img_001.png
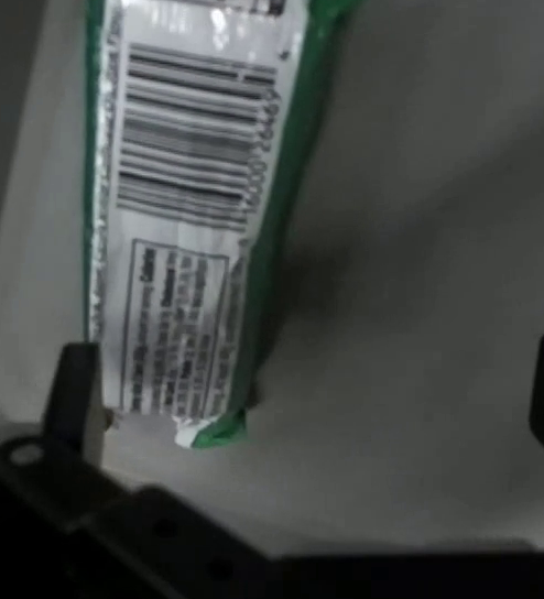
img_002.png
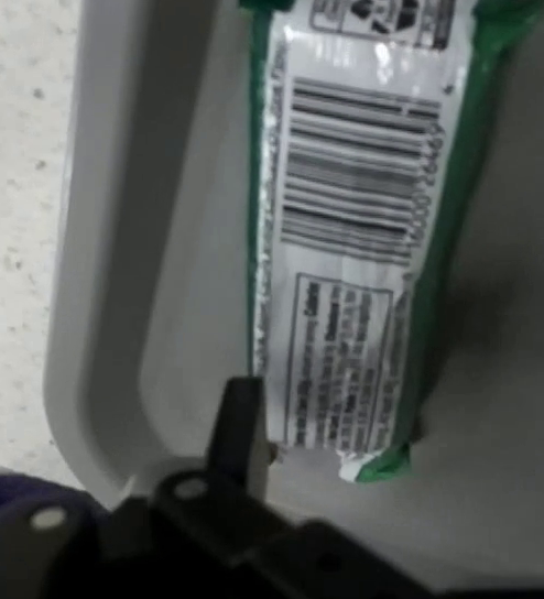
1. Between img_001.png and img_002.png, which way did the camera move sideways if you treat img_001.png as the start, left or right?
left
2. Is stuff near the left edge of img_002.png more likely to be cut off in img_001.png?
yes
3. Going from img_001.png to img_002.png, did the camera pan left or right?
left
